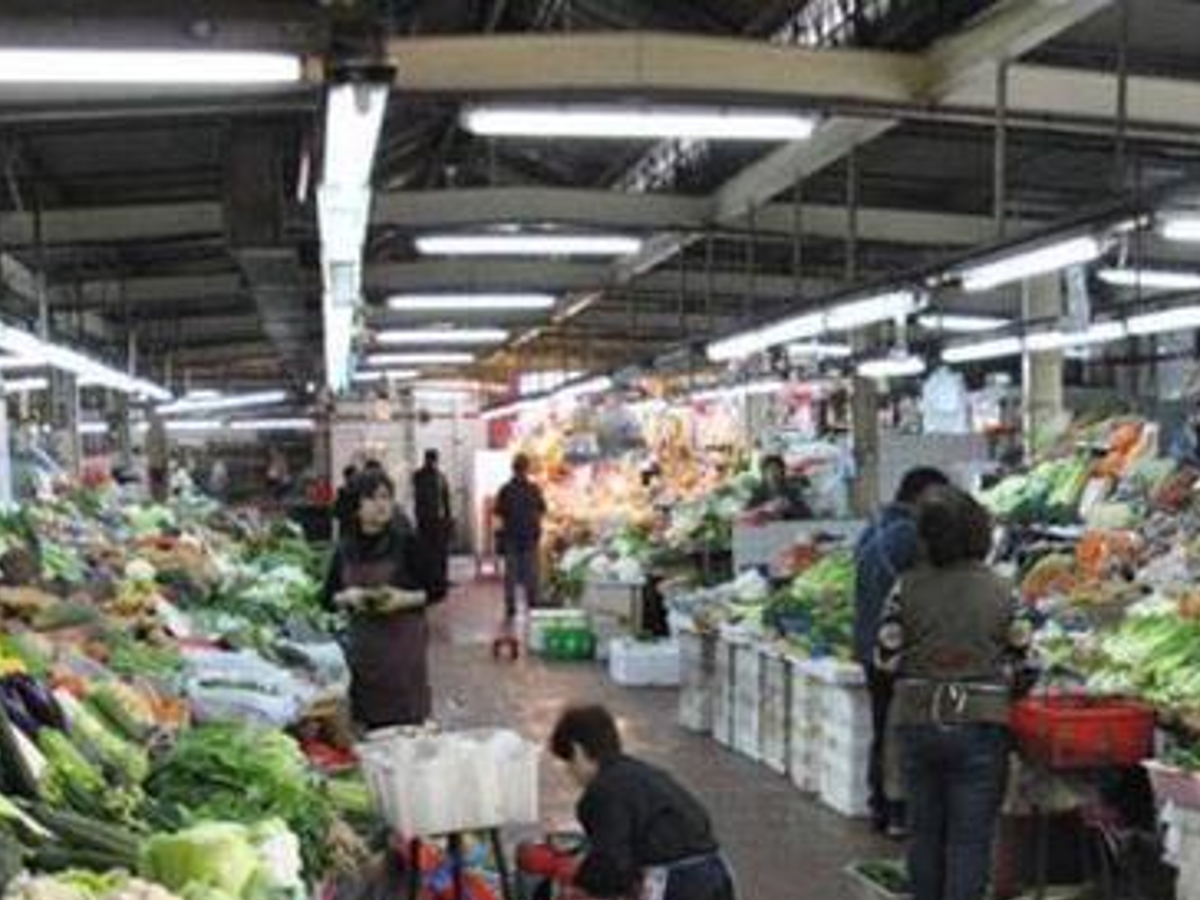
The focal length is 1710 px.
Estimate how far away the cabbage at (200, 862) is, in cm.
343.6
